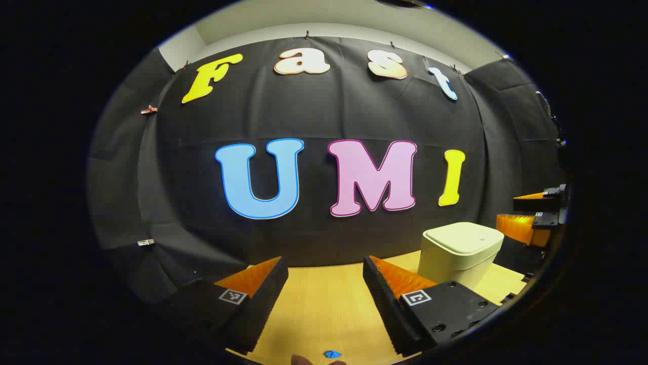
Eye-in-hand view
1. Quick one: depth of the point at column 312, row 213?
39.3 centimeters, roughly.
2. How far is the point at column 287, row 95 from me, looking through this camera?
I'd say 35.1 centimeters.
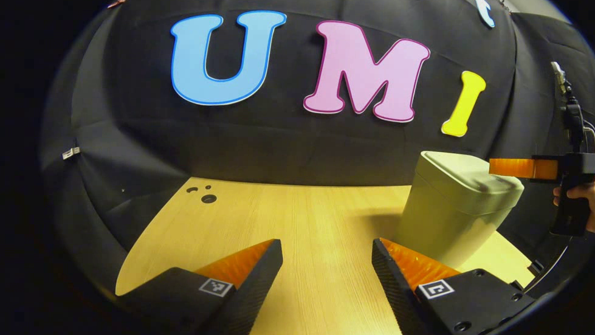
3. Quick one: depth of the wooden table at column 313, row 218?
57.8 centimeters, roughly.
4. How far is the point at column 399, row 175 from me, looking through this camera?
I'd say 67.3 centimeters.
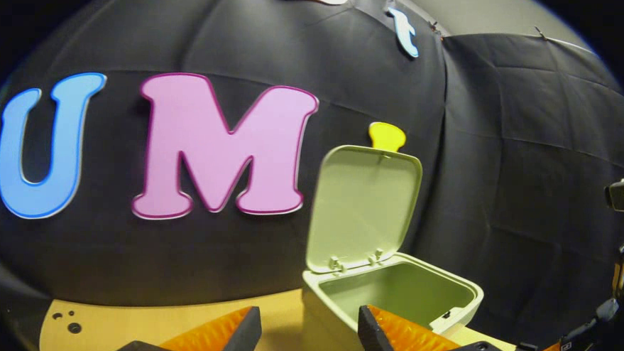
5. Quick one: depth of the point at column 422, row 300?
29.2 centimeters, roughly.
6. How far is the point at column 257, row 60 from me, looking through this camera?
I'd say 42.3 centimeters.
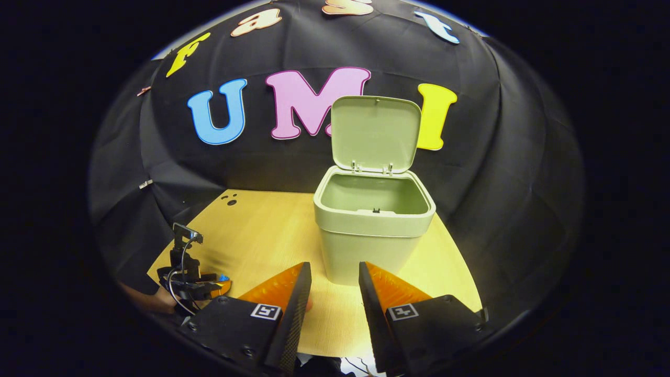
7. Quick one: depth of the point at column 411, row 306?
6.2 centimeters, roughly.
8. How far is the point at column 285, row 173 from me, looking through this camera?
I'd say 71.9 centimeters.
